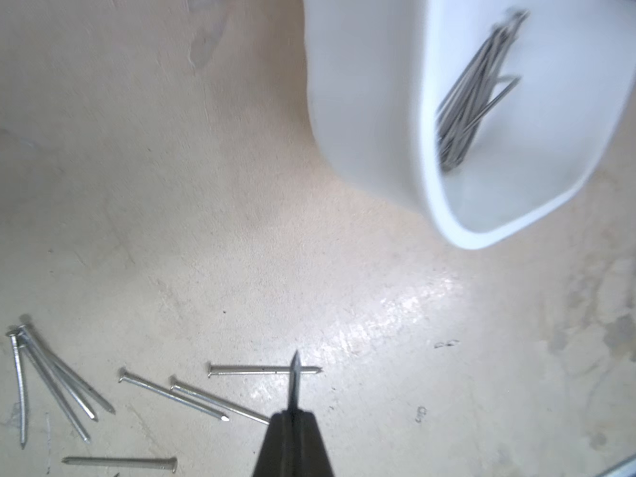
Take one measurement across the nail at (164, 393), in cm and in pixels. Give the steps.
Actual size ≈ 7.3 cm
Edge pixels: (118, 373), (225, 421)
Size in pixels = √((225 − 118)² + (421 − 373)²) = 117 px
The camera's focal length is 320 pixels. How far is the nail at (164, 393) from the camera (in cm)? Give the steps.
Depth = focal length × actual size ÷ size in pixels = 320 × 7.3 ÷ 117 = 20.0 cm
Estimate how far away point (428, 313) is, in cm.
20.8
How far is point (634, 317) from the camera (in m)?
0.217
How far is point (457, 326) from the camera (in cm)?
21.1
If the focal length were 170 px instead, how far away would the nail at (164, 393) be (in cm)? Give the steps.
Depth = focal length × actual size ÷ size in pixels = 170 × 7.3 ÷ 117 = 10.6 cm
